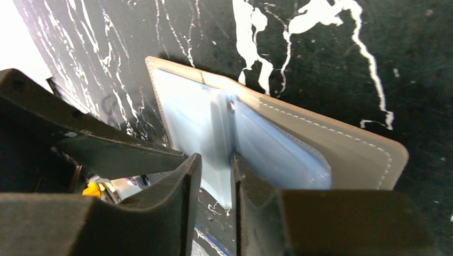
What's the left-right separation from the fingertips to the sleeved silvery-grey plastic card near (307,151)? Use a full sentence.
The left/right displacement of the sleeved silvery-grey plastic card near (307,151) relative to the tool tip is 0.045 meters to the right.
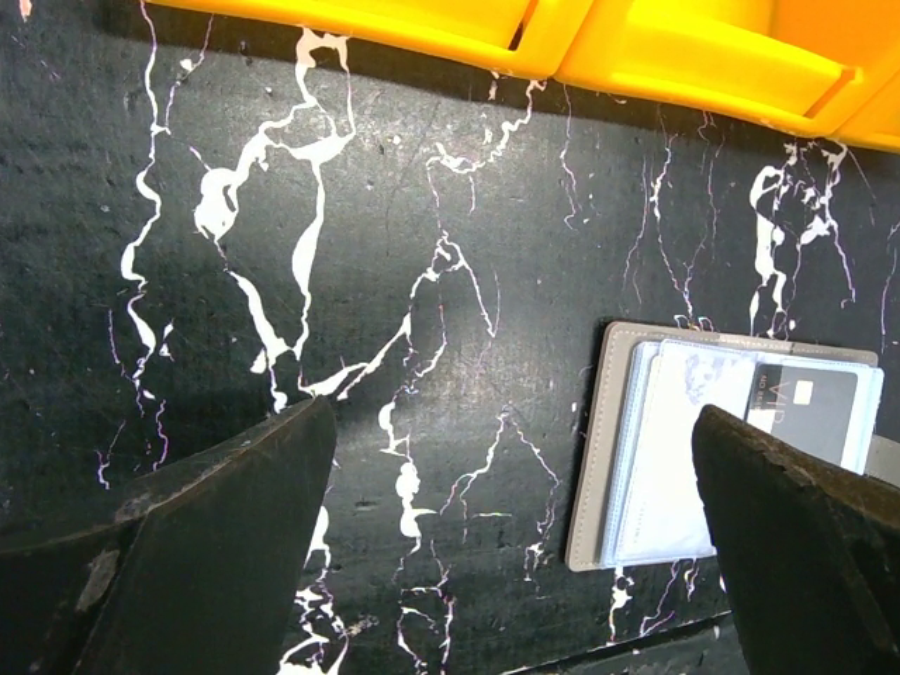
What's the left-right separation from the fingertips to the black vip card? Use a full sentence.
The left/right displacement of the black vip card relative to the tool tip is 0.133 meters to the right.
